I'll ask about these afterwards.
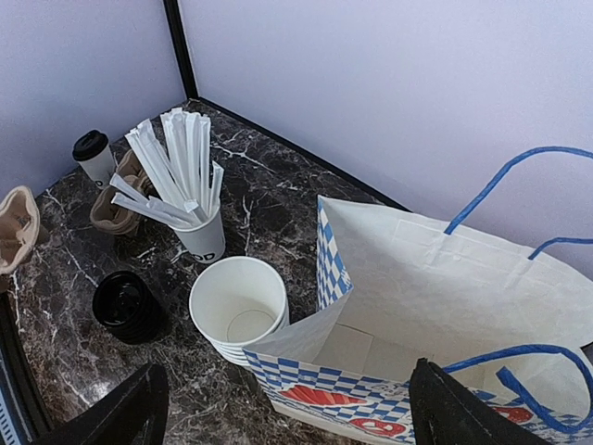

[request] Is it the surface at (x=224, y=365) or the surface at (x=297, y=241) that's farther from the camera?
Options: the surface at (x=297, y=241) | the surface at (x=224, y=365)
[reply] the surface at (x=297, y=241)
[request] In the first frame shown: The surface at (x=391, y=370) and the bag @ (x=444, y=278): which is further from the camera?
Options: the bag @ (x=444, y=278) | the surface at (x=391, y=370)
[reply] the surface at (x=391, y=370)
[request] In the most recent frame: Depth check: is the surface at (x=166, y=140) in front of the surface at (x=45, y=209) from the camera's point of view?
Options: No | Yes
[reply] Yes
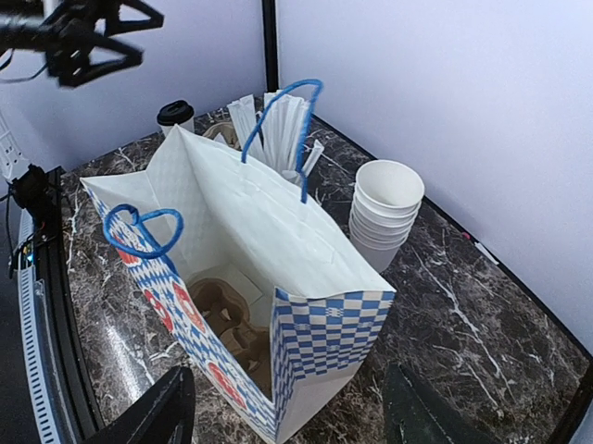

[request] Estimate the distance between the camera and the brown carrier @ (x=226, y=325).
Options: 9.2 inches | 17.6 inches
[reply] 17.6 inches
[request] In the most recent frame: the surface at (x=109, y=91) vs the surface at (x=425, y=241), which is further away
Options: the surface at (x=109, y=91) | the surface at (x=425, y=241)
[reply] the surface at (x=109, y=91)
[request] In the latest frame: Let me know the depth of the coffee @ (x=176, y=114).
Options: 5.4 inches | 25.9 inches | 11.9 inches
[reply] 25.9 inches
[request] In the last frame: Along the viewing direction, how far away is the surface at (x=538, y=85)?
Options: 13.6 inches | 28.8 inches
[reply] 13.6 inches
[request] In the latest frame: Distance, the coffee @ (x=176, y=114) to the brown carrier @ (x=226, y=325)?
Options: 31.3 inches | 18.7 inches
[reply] 18.7 inches
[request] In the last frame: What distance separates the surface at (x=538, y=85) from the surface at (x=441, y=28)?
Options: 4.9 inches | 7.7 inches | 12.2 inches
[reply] 7.7 inches
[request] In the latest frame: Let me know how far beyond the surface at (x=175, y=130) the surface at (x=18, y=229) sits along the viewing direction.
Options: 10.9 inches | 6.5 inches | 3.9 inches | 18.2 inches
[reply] 10.9 inches
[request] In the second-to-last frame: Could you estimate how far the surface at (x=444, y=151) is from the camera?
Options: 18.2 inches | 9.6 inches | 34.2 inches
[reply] 18.2 inches
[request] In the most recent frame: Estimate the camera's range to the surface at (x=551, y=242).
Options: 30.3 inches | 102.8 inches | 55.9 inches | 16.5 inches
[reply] 16.5 inches
